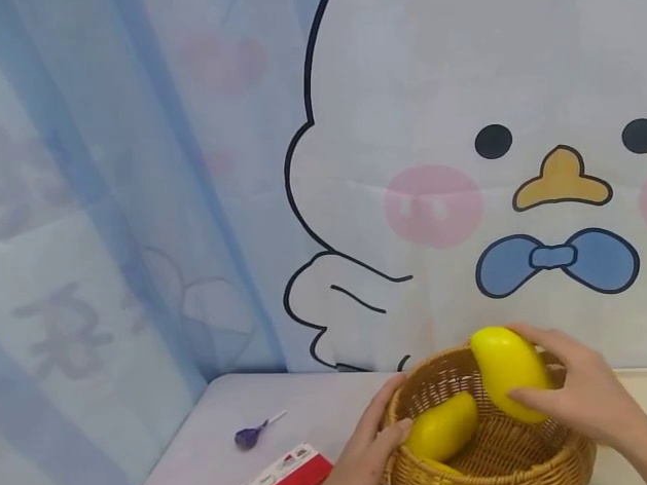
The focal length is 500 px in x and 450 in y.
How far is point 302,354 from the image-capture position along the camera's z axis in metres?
0.769

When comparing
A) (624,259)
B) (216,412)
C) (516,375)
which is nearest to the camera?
(516,375)

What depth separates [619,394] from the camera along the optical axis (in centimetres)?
38.0

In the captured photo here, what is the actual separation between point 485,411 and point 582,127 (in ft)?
1.370

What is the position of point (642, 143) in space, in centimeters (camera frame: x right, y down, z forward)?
(33.1, -11.9, 47.1)

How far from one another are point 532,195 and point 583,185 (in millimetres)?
63

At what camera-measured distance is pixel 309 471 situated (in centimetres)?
59.2

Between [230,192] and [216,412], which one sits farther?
[216,412]

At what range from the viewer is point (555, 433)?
0.538m

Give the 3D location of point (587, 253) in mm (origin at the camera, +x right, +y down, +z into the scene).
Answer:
(336, 13, 586)

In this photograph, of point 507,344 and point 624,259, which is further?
point 624,259

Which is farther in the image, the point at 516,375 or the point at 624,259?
the point at 624,259

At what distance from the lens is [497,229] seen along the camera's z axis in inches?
22.65

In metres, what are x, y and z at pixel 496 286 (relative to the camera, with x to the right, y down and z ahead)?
(0.223, 0.062, 0.620)

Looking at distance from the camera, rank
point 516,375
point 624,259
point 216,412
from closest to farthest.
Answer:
1. point 516,375
2. point 624,259
3. point 216,412

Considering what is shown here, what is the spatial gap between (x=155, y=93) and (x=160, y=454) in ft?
1.619

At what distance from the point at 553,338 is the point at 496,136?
244mm

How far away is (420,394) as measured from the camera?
613mm

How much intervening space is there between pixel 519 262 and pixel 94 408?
53.2cm

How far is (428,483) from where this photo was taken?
0.445 meters

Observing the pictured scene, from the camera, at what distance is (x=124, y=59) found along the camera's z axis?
0.587 metres

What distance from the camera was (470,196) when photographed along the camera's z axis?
55.7 centimetres

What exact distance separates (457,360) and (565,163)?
30.2cm
